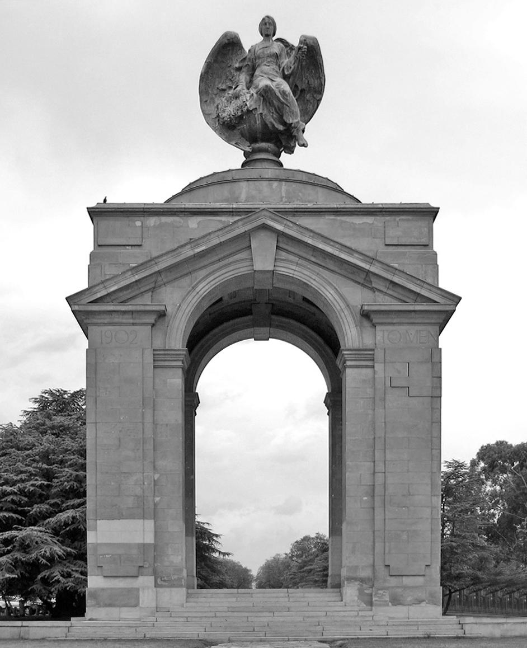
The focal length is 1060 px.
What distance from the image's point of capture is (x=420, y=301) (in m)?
34.3

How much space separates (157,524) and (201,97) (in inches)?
675

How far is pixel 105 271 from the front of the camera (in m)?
35.3

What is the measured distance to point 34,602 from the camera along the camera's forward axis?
50.1m

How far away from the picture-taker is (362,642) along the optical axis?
2856cm

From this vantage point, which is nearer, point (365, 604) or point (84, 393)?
point (365, 604)

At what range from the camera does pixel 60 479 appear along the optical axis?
45719mm

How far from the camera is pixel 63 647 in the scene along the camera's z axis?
2828 cm

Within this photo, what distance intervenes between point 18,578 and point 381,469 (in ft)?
59.7

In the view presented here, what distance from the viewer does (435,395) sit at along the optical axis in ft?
112

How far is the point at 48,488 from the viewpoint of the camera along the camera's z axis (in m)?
47.0

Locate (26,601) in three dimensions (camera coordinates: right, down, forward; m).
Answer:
(-10.61, 12.38, 47.50)

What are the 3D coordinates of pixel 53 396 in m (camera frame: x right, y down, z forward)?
(-10.64, 3.68, 53.97)

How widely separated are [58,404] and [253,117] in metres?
21.3

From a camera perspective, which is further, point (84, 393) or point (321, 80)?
point (84, 393)

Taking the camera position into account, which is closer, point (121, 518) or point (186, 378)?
point (121, 518)

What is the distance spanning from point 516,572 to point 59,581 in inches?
1192

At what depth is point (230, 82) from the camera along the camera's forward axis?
40.9 meters

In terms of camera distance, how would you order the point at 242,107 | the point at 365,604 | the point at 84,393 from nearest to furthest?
the point at 365,604 < the point at 242,107 < the point at 84,393

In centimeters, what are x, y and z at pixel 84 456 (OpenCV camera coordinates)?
(-799, 591, 4750)

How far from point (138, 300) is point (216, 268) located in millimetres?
2730

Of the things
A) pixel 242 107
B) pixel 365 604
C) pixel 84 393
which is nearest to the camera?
pixel 365 604

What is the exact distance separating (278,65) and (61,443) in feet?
64.0
